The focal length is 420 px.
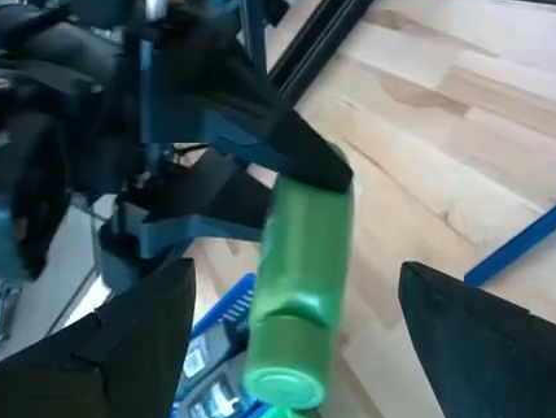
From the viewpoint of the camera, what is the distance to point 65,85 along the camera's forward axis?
0.495 ft

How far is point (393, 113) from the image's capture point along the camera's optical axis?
1.319 ft

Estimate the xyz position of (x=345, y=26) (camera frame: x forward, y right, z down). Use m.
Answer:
(0.494, 0.079, -0.215)

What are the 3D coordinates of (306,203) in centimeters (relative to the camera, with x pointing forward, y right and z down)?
(14.8, 1.0, -0.2)

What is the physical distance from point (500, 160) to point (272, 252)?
9.46 inches

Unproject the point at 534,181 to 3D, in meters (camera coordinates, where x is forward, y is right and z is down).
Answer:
(0.287, 0.172, -0.019)

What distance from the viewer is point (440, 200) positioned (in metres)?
0.331

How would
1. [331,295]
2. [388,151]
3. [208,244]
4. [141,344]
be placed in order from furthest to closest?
[208,244] > [388,151] > [331,295] > [141,344]

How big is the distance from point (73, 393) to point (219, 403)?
0.300 meters

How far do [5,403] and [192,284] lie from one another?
65 mm

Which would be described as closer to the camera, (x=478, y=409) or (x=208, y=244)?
(x=478, y=409)

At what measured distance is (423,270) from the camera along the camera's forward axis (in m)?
0.100

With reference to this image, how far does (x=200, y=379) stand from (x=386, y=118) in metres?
0.287

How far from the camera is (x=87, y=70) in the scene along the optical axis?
16.1 cm

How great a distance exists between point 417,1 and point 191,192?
1.199 ft

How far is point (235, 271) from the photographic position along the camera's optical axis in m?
0.473

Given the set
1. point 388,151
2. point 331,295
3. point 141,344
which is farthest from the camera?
point 388,151

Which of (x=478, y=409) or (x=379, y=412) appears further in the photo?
(x=379, y=412)

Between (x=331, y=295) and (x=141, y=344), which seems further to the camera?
(x=331, y=295)

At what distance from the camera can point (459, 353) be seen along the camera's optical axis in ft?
0.269

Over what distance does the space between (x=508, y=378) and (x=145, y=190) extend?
17.0 centimetres

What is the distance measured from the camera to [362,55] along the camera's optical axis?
46.9cm

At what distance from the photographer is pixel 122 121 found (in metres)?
0.178
